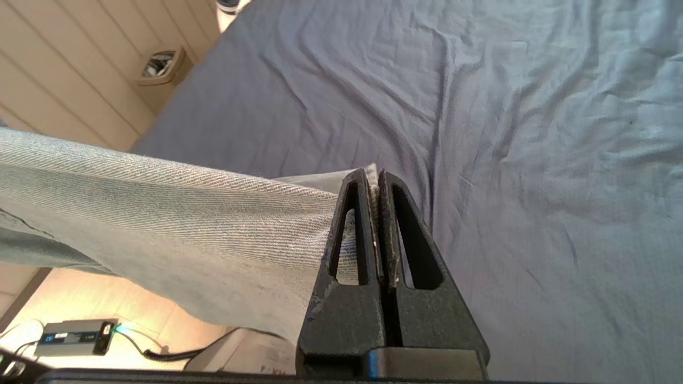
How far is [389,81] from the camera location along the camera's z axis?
705 millimetres

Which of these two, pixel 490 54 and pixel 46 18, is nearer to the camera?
pixel 490 54

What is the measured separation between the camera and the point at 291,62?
0.783 m

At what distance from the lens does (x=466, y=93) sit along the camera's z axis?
0.650 meters

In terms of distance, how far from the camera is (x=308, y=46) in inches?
31.55

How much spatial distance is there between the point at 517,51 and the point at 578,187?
32.7 cm

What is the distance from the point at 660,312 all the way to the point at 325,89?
64.2 centimetres

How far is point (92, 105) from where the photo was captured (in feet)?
4.495

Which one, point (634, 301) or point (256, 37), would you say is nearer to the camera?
point (634, 301)

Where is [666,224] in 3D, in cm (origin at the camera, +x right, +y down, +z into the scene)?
(46.5, 4.8, 49.0)

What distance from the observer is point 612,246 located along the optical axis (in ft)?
1.578

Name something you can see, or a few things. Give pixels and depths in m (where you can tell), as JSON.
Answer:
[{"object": "shorts", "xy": [187, 223]}, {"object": "sheet", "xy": [533, 159], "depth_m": 0.558}, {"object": "power adapter", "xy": [74, 336], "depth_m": 1.184}]

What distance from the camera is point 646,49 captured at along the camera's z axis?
0.654 meters

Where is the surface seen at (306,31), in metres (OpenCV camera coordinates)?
(-0.094, -0.394, 0.836)

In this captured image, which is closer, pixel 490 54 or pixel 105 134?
pixel 490 54

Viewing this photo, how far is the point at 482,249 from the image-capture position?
49.4 cm

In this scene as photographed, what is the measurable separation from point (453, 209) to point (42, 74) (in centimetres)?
146.3

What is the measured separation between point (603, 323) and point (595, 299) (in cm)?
3.0
